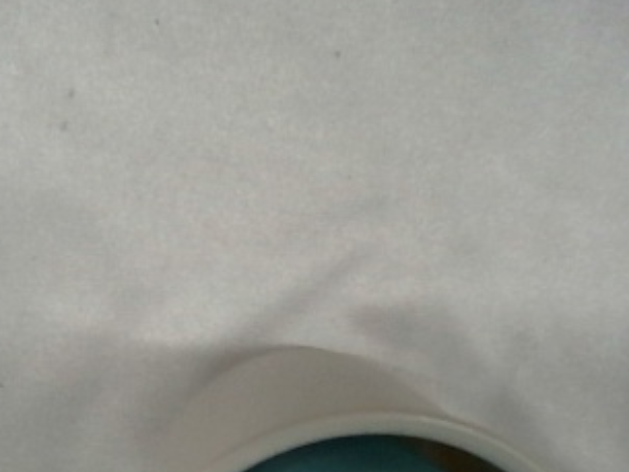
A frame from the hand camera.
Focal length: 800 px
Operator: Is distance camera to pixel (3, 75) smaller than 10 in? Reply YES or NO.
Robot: YES
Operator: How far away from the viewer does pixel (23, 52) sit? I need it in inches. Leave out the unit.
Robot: 8.0
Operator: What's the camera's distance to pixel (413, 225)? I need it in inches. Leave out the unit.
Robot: 8.7
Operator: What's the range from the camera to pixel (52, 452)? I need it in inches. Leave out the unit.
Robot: 8.2
